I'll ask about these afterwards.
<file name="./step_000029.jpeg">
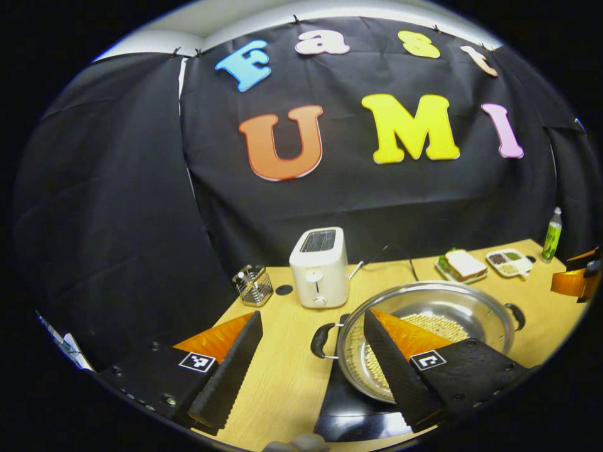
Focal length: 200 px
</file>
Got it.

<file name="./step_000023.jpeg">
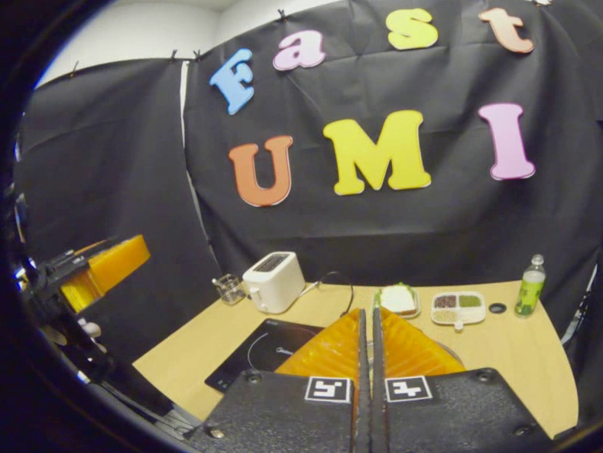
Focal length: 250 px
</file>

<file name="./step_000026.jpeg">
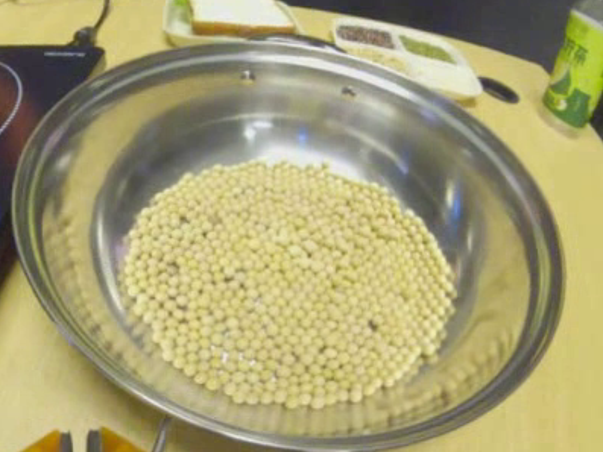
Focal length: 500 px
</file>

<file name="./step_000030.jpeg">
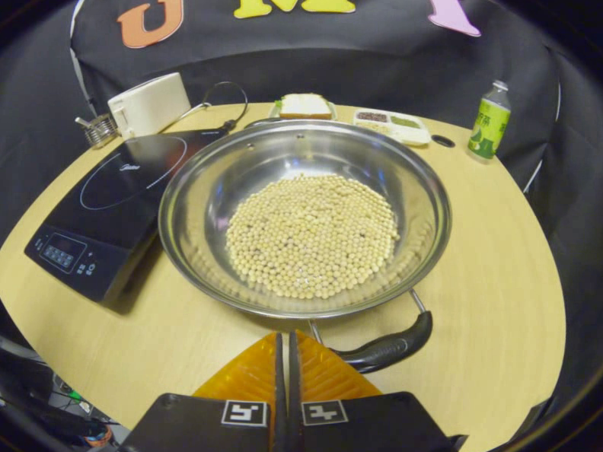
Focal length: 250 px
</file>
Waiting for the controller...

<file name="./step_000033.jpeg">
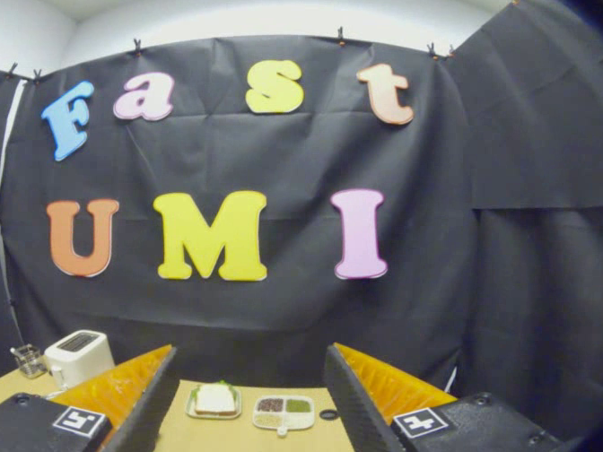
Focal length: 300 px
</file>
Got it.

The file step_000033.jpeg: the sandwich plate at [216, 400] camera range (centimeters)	59.3
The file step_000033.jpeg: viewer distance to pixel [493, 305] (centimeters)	79.1
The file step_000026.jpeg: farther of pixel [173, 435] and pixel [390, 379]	pixel [390, 379]
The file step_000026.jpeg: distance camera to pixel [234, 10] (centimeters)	48.5
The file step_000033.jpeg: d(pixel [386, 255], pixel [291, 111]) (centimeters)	60.9
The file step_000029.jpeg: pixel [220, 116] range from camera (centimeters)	62.1
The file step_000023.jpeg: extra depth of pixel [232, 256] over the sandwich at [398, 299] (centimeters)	52.5
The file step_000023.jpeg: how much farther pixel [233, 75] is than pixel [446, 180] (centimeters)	18.6
